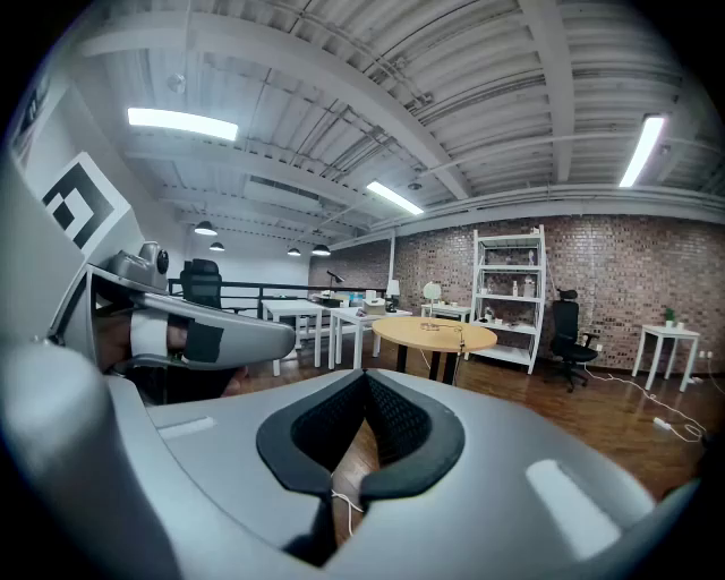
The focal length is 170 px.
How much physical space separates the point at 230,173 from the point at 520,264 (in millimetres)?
5479

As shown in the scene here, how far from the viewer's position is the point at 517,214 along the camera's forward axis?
7.307 ft

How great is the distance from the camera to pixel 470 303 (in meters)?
2.905

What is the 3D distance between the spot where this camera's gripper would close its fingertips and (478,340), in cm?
120.0

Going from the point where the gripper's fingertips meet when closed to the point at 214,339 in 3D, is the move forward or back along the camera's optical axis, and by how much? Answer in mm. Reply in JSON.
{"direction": "back", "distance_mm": 33}

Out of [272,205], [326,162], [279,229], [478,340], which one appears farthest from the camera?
[279,229]

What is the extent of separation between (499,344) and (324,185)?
13.901 feet

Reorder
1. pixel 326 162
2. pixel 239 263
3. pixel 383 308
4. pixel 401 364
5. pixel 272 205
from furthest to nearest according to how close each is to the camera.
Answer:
pixel 239 263
pixel 272 205
pixel 326 162
pixel 383 308
pixel 401 364

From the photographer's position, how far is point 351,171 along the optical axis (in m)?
2.640

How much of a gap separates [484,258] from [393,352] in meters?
2.314

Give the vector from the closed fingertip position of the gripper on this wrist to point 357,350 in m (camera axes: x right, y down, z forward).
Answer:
(-0.058, 0.571, 1.468)

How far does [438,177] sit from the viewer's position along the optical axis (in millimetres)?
2085

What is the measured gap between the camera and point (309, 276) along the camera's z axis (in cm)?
657.8

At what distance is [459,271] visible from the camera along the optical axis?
3106 mm

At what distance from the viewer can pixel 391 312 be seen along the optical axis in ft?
6.491

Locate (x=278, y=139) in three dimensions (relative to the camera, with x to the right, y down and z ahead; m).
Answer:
(-1.208, -2.048, 1.814)

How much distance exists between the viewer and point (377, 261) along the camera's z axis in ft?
16.131

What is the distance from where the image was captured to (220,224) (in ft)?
15.005

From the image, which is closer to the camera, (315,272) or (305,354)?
(305,354)

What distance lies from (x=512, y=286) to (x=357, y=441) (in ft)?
10.078

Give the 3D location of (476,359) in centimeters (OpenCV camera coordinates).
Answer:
(177.2, 117.3, 229.5)

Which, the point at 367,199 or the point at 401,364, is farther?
the point at 367,199

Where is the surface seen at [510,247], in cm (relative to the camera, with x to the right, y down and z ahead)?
(244.9, -63.8, 231.7)

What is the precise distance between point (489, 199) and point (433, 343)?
9.254 feet

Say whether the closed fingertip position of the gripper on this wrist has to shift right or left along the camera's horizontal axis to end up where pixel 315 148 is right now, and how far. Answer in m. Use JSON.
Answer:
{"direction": "left", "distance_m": 0.708}

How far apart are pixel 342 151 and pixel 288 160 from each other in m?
0.950

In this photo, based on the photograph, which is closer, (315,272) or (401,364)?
(401,364)
